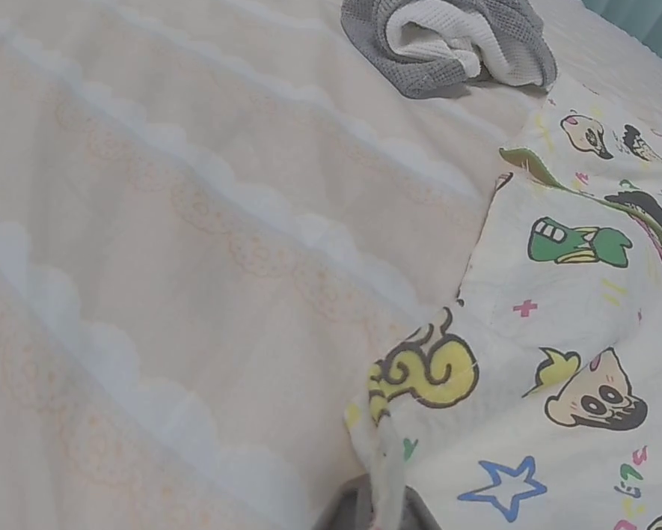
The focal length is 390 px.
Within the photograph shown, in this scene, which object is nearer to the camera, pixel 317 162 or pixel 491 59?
pixel 317 162

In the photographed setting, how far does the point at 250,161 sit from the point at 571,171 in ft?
0.610

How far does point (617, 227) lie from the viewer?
16.1 centimetres

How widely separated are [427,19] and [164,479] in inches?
10.29

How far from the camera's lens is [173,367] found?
0.347ft

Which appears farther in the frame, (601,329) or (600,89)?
(600,89)

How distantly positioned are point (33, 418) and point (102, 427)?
0.021m

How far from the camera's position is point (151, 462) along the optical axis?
0.090 m

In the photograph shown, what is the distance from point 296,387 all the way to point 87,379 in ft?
0.197

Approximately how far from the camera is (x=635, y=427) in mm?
115

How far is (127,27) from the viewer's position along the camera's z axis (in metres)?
0.225

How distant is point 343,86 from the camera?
219mm

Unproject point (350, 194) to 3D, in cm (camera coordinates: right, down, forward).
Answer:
(0.8, -3.0, 16.1)

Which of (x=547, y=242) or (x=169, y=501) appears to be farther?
(x=547, y=242)

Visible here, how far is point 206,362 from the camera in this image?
10.8cm

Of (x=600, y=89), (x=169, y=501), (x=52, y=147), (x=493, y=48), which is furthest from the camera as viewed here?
(x=600, y=89)

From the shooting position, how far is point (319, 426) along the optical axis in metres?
0.103

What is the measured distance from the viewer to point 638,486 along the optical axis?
0.095 meters

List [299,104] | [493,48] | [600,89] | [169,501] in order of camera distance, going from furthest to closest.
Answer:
[600,89]
[493,48]
[299,104]
[169,501]

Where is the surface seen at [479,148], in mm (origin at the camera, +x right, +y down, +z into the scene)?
(85, -69, 212)

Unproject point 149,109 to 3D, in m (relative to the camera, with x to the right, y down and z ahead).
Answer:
(-0.088, -0.074, 0.173)

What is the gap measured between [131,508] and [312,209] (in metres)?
0.116

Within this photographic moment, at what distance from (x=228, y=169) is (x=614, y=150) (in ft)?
0.865
